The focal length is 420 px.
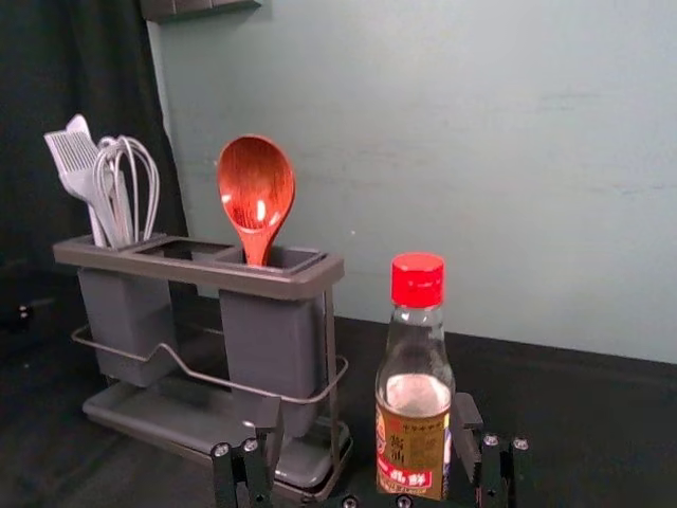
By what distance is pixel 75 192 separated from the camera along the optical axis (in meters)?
0.31

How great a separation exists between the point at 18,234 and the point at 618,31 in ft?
3.46

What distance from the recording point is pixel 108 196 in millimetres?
331

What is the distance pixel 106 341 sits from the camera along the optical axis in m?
0.34

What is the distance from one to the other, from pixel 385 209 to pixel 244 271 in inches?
23.29

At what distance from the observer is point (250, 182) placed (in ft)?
1.00

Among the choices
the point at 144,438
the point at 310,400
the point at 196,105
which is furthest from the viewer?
the point at 196,105

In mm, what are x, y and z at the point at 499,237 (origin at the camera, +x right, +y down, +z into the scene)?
(293, -32, 751)

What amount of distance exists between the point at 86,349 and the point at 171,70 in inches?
26.20

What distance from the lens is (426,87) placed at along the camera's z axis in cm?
72.4

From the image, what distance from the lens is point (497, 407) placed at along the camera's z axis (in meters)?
0.38

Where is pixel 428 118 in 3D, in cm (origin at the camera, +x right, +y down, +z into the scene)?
(16.2, -24.3, 73.7)

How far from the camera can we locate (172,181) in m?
0.95

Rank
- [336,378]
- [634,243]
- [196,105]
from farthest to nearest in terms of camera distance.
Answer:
[196,105] > [634,243] > [336,378]

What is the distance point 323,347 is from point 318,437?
0.08 metres

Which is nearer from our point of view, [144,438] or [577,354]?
[144,438]

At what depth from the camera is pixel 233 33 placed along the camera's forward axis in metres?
0.82

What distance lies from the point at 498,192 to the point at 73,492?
0.70 meters

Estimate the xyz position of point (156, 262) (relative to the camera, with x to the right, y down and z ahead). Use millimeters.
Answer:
(-122, 5, 279)

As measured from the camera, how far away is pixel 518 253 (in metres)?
0.75

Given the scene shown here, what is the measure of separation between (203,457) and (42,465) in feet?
0.42

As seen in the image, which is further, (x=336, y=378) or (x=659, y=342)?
(x=659, y=342)
